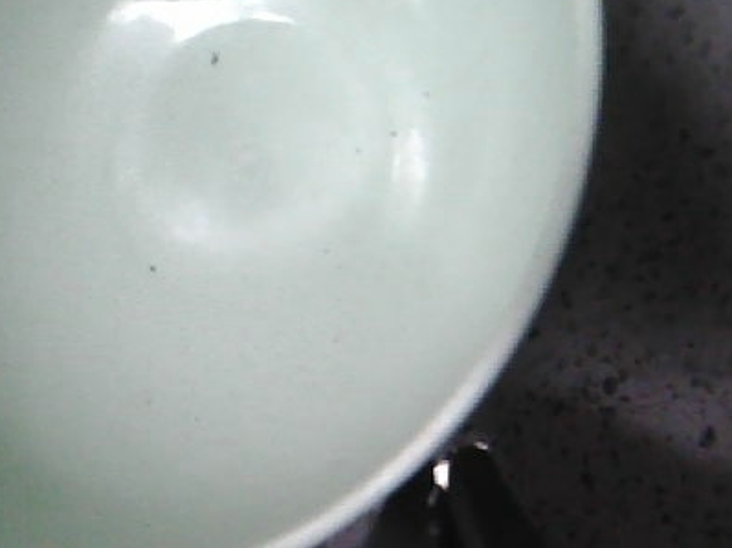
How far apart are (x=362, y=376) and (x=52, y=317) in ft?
0.185

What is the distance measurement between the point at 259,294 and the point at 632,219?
66 millimetres

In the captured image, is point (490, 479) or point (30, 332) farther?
point (30, 332)

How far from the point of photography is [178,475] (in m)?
0.140

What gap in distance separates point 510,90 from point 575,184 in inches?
1.43

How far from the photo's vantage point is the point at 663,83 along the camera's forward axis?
15.2 cm

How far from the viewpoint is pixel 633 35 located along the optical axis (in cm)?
15.5

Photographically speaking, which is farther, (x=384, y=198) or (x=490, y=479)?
(x=384, y=198)

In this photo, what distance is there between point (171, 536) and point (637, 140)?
9.8cm

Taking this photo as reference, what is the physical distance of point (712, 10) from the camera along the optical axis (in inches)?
5.96

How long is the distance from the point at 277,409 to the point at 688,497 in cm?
6.9

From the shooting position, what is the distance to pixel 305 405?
5.77 inches

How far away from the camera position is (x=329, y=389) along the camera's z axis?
0.147 m

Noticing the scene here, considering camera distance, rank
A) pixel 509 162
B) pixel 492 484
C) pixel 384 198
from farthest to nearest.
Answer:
pixel 384 198
pixel 509 162
pixel 492 484

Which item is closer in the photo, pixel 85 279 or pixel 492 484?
pixel 492 484

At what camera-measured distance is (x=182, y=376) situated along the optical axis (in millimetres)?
157

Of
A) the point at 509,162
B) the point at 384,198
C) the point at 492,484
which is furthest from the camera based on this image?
the point at 384,198

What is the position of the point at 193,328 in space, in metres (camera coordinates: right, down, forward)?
(-0.030, 0.010, 0.162)

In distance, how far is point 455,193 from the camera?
14.7 cm

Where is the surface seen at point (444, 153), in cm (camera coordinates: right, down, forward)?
(1.3, -2.0, 15.0)

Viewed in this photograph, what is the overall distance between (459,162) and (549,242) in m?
0.048

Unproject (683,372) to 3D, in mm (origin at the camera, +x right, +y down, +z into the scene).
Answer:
(53, 16, 147)

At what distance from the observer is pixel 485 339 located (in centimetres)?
10.8
